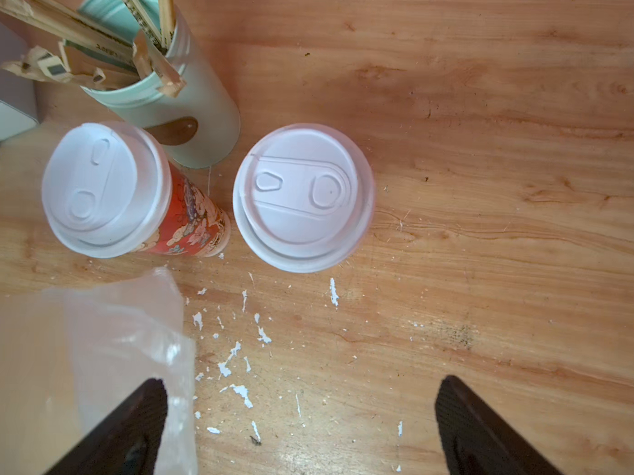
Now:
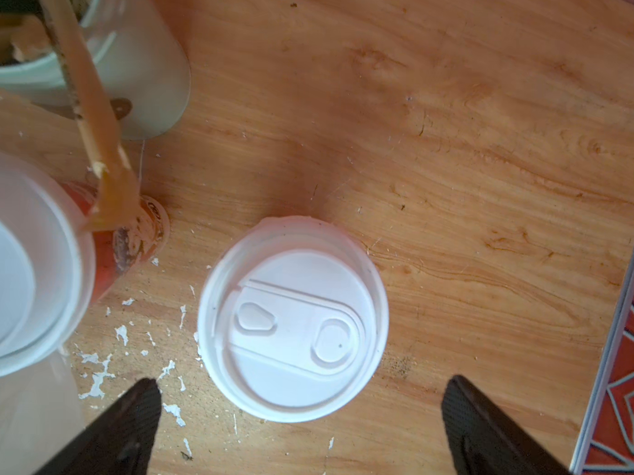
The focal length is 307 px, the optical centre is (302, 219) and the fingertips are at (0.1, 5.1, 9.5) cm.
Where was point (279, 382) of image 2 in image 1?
[288, 223]
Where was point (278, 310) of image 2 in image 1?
[283, 173]
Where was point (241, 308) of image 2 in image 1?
[258, 176]
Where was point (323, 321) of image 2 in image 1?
[317, 176]
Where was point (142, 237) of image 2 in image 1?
[205, 207]
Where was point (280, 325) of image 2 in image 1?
[285, 182]
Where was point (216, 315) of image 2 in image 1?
[243, 184]
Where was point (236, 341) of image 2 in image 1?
[256, 197]
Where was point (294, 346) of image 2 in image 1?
[297, 196]
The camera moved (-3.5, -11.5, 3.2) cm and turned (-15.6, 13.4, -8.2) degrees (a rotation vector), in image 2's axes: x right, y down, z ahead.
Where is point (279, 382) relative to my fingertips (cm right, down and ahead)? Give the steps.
Same point in image 1: (288, 223)
Lens distortion: small
Without the rotation = (288, 223) rotated by (15.6, -13.4, 8.2) degrees = (218, 128)
Shift in y = 128 − 382 = -254 px
Pixels from centre = 128 − 219 = -91 px
Depth = (focal length × move down − pixels from centre × move ahead) ÷ shift = (307 × (-11.5) − (-91) × 3.2) ÷ (-254) = (-3530.5 − (-291.2)) ÷ (-254) = -3239.3 ÷ (-254) = 12.8 cm
Right of the camera ≈ -1.0 cm
Down from the camera ≈ 6.4 cm
Offset = (right, down, depth) − fingertips = (-1.0, 6.4, 12.8) − (0.1, 5.1, 9.5) = (-1.1, 1.3, 3.3) cm
Would closing now pinch that exact spot? no
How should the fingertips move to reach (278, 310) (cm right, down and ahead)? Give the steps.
Same point in image 1: (283, 173)
Lens distortion: small
Without the rotation = (283, 173) rotated by (15.6, -13.4, 8.2) degrees = (218, 69)
Shift in y = 69 − 310 = -241 px
Pixels from centre = 69 − 219 = -150 px
Depth = (focal length × move down − pixels from centre × move ahead) ÷ shift = (307 × (-11.5) − (-150) × 3.2) ÷ (-241) = (-3530.5 − (-480)) ÷ (-241) = -3050.5 ÷ (-241) = 12.7 cm
Right of the camera ≈ -1.0 cm
Down from the camera ≈ 3.5 cm
Offset = (right, down, depth) − fingertips = (-1.0, 3.5, 12.7) − (0.1, 5.1, 9.5) = (-1.1, -1.6, 3.2) cm
Would closing now pinch that exact spot? no
